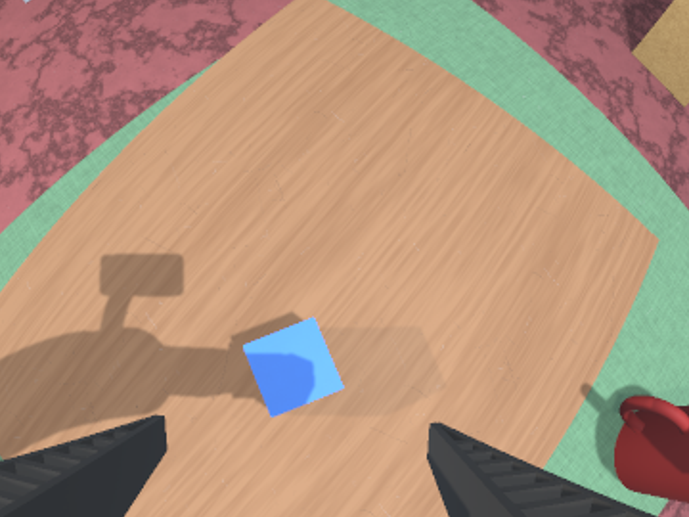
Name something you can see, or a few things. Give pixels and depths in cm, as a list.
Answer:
- cube [293,366]: 25.3 cm
- mug [676,450]: 22.6 cm

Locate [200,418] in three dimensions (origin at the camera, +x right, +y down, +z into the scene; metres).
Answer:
(-0.094, 0.105, 0.281)

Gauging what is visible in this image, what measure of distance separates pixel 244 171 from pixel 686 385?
0.406 metres

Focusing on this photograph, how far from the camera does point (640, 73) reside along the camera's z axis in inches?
48.31

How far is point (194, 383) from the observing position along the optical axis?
0.287 metres

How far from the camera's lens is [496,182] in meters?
0.346

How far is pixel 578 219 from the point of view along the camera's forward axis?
344 mm

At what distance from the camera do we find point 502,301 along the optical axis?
31.9 cm

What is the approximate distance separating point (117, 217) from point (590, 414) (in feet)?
1.259

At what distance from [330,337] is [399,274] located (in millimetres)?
65

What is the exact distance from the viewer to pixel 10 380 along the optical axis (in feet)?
0.898

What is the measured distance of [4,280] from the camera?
0.296m

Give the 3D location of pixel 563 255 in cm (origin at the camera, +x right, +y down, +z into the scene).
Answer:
(17.1, -0.3, 33.3)

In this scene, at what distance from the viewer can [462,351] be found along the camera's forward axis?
1.006ft
